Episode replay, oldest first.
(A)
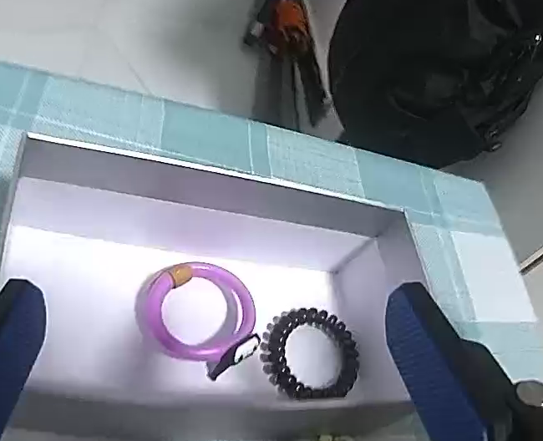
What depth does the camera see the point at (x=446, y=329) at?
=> Approx. 9.7 cm
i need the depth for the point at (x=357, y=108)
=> Approx. 60.1 cm
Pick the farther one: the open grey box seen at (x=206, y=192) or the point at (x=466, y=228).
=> The point at (x=466, y=228)
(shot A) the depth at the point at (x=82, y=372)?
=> Approx. 19.6 cm
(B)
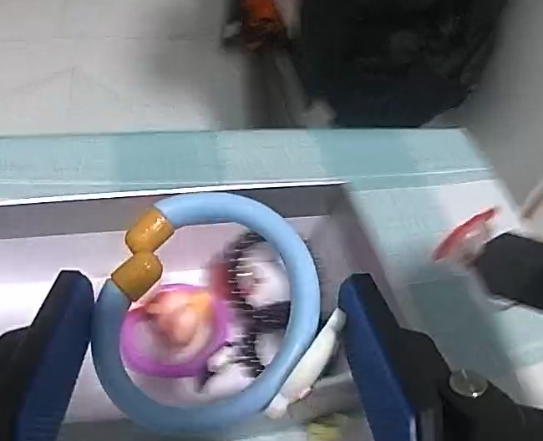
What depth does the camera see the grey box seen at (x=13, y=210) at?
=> Approx. 19.7 cm
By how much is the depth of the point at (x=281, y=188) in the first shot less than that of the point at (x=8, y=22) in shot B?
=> 81.9 cm
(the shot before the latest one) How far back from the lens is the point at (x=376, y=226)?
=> Approx. 25.7 cm
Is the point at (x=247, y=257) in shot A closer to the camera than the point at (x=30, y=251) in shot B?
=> No
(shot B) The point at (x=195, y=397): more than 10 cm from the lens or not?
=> Yes
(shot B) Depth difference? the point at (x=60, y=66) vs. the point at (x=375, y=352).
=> Approx. 89.1 cm
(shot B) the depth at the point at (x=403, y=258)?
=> Approx. 31.0 cm
